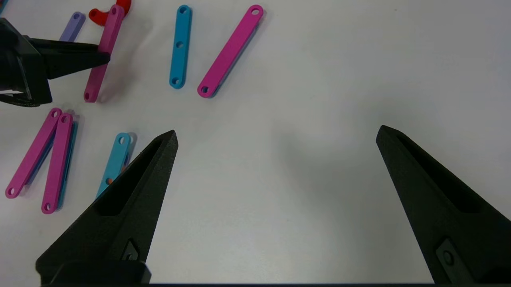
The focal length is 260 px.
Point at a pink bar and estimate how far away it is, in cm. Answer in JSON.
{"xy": [41, 140], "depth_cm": 34.0}
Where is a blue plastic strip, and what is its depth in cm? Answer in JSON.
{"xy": [183, 18], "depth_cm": 34.0}
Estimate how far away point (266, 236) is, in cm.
26.4
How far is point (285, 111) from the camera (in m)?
0.291
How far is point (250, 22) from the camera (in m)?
0.310
